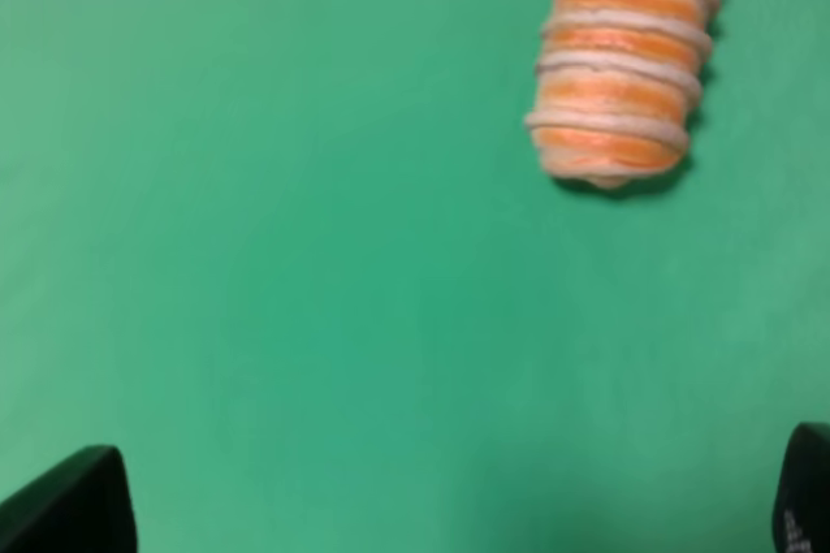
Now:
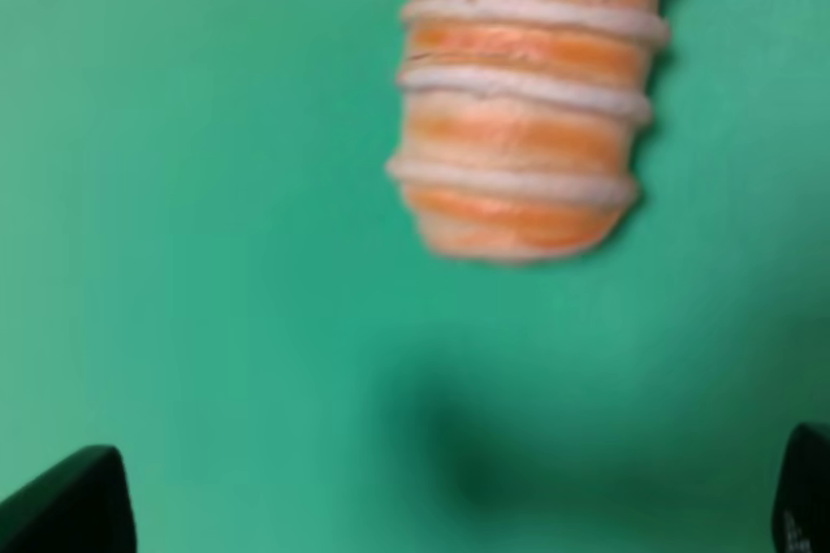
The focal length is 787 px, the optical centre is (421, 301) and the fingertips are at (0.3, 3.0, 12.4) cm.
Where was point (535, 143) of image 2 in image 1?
[628, 99]
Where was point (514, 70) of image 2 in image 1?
[617, 53]
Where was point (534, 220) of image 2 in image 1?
[624, 148]
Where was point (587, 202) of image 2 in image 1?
[660, 139]
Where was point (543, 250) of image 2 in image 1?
[629, 169]
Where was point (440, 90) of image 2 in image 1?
[568, 66]
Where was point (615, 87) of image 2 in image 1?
[679, 69]
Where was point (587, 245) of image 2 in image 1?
[658, 171]
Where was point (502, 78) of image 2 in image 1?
[610, 58]
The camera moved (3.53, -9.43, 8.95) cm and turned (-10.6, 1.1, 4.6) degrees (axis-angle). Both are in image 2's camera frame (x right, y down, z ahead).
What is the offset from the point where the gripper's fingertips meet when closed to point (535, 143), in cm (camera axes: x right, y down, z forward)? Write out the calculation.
In image 1: (628, 99)
Lens distortion: small
Without the rotation = (628, 99) rotated by (10.6, -1.1, -4.6) degrees = (602, -81)
Shift in y = -81 - 143 = -224 px
Pixels from centre = -81 - 301 = -382 px
Depth = (focal length * move down - pixels from centre * move ahead) / shift = (787 * (-9.43) - (-382) * 8.95) / (-224) = (-7421.41 - (-3418.9)) / (-224) = -4002.51 / (-224) = 17.9 cm
Right of the camera = (x - centre x) * depth / focal length = (535 - 421) * 17.9 / 787 = 2.6 cm
Down from the camera = (y - centre y) * depth / focal length = (143 - 301) * 17.9 / 787 = -3.6 cm
Offset = (right, down, depth) - fingertips = (2.6, -3.6, 17.9) - (0.3, 3.0, 12.4) = (2.3, -6.6, 5.5) cm
Between the fingers? no
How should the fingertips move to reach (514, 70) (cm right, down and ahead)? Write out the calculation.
In image 1: (617, 53)
Lens distortion: small
Without the rotation = (617, 53) rotated by (10.6, -1.1, -4.6) degrees = (588, -133)
Shift in y = -133 - 70 = -203 px
Pixels from centre = -133 - 301 = -434 px
Depth = (focal length * move down - pixels from centre * move ahead) / shift = (787 * (-9.43) - (-434) * 8.95) / (-203) = (-7421.41 - (-3884.3)) / (-203) = -3537.11 / (-203) = 17.4 cm
Right of the camera = (x - centre x) * depth / focal length = (514 - 421) * 17.4 / 787 = 2.1 cm
Down from the camera = (y - centre y) * depth / focal length = (70 - 301) * 17.4 / 787 = -5.1 cm
Offset = (right, down, depth) - fingertips = (2.1, -5.1, 17.4) - (0.3, 3.0, 12.4) = (1.8, -8.1, 5.0) cm
Between the fingers? no
